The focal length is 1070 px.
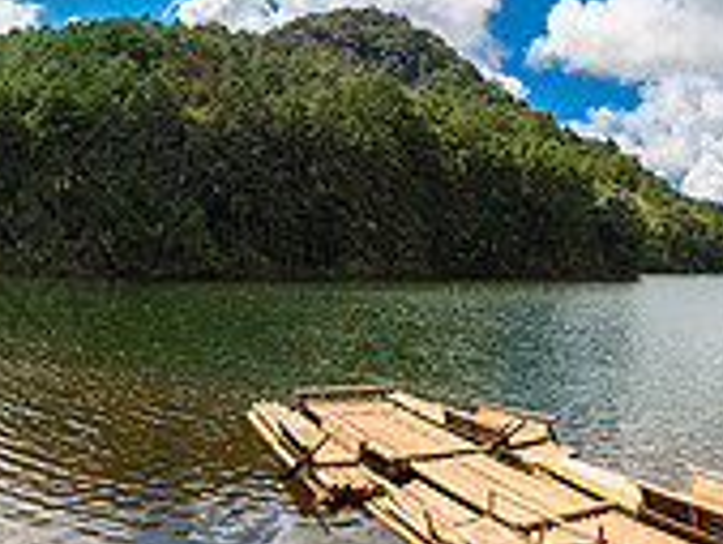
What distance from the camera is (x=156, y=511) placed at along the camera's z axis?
25953mm

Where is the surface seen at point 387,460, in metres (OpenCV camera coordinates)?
(0.21, 5.21, 30.96)

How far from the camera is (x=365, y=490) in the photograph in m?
29.1

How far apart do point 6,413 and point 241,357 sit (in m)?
19.9

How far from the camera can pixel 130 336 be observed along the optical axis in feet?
202

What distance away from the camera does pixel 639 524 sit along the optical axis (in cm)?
2586

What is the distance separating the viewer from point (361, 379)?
50.0m

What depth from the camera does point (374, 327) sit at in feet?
243

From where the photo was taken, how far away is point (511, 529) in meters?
25.2

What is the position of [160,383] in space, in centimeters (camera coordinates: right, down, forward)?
(-895, 474, 4461)

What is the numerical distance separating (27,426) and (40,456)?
13.8ft

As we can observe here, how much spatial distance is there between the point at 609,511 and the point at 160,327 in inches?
1788

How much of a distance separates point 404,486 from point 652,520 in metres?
6.20

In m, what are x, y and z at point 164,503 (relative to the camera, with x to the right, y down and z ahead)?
(-5.26, 5.86, 26.80)

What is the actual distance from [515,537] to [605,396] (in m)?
24.4

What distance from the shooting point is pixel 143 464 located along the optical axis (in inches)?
1195

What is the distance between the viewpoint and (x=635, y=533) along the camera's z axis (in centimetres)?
2482

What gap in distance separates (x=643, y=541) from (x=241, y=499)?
9.54 metres
